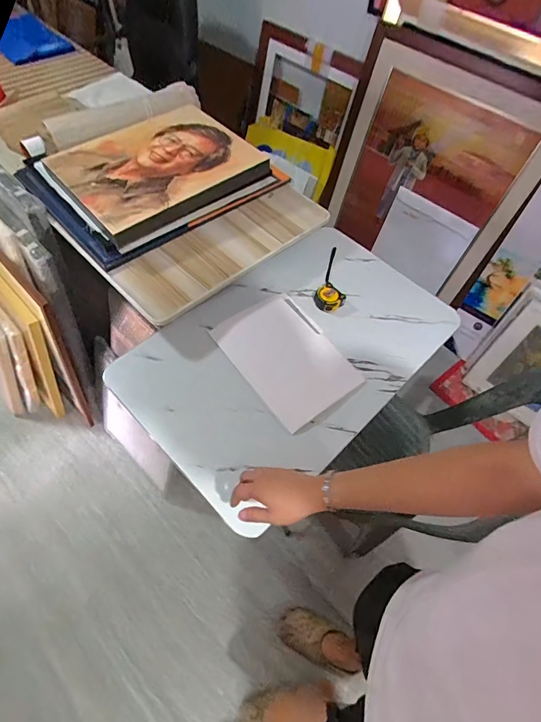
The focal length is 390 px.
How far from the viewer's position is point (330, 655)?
1135 millimetres

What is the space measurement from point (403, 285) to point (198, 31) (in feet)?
5.689

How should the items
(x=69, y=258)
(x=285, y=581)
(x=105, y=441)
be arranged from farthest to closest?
(x=105, y=441) → (x=285, y=581) → (x=69, y=258)

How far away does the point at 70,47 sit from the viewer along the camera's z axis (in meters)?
1.648

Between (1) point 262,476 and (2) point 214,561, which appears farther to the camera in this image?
(2) point 214,561

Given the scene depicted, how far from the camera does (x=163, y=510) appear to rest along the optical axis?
1334mm

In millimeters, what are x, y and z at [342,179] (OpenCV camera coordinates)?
(334, -843, 1832)

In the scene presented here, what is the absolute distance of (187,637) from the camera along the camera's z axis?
1173mm

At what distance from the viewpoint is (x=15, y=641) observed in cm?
114.5

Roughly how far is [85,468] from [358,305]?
3.638 feet

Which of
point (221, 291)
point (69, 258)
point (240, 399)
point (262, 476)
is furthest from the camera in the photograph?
point (69, 258)

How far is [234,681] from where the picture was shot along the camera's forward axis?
112.3 centimetres

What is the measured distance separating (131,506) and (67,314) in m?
0.681

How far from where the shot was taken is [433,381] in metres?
1.721

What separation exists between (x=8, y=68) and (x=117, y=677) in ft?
6.626

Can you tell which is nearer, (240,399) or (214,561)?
(240,399)

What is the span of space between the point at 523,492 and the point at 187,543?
114.6 centimetres

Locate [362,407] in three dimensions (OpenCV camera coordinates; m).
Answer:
(0.204, 0.102, 0.877)

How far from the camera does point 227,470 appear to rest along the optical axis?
784 mm

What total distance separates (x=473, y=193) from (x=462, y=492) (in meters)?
1.527

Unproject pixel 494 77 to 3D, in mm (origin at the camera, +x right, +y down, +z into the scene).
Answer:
(801, -1016, 1410)

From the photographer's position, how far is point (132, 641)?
1.159 metres
